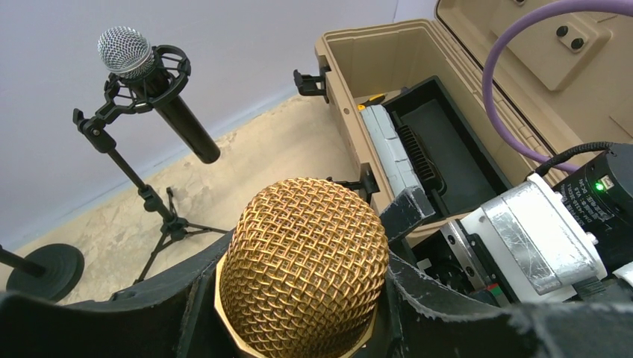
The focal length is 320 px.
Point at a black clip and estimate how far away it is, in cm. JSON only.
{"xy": [306, 81], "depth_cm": 59.1}
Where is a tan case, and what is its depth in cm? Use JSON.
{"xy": [563, 93], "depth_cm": 43.6}
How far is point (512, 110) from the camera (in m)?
0.484
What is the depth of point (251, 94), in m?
0.732
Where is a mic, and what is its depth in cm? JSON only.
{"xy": [301, 268], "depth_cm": 8.2}
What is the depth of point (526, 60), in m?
0.465
